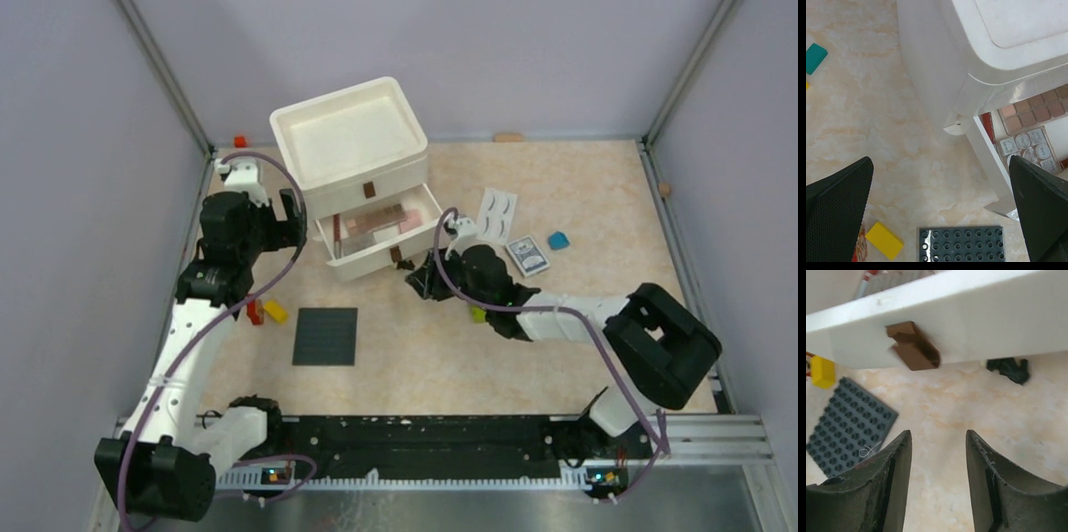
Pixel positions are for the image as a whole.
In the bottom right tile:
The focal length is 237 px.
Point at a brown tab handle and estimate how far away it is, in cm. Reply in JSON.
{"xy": [913, 346], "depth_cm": 14.0}
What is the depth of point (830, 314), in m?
0.148
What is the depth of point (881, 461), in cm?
9.3
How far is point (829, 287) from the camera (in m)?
0.219
